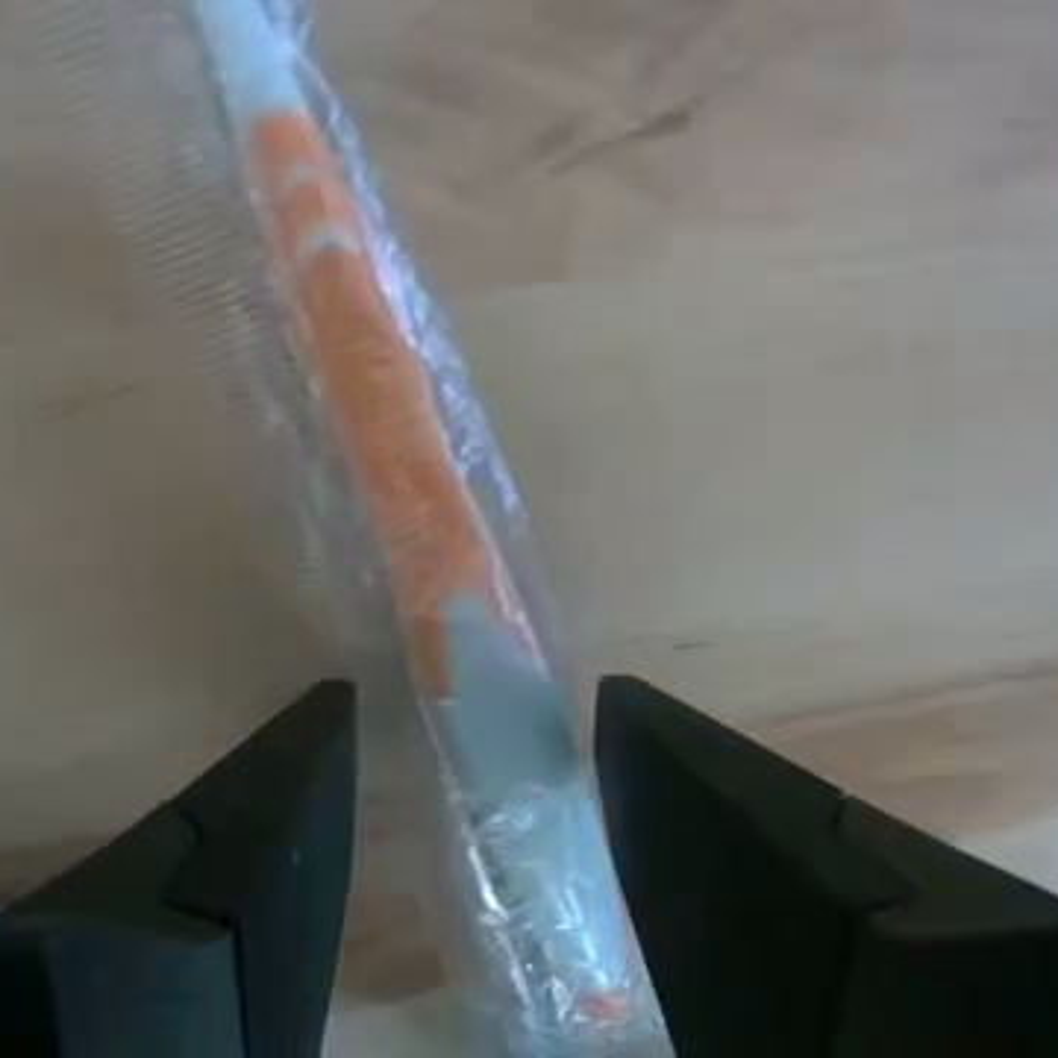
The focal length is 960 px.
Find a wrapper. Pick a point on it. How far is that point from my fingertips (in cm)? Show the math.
Where the fingertips would meet: at (485, 704), depth ≈ 11.0 cm
Wrapper: at (218, 157), depth ≈ 8.9 cm
Ahead = object depth - fingertip depth = 8.9 - 11.0 = -2.1 cm
Right of the fingertips ≈ -2.7 cm
Down from the fingertips ≈ -5.5 cm
Distance = √(ahead² + right² + down²) = √((-2.1)² + (-2.7)² + (-5.5)²) = 6.5 cm
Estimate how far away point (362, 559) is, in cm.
10.3
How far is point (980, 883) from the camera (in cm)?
6.2
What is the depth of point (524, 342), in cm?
10.1
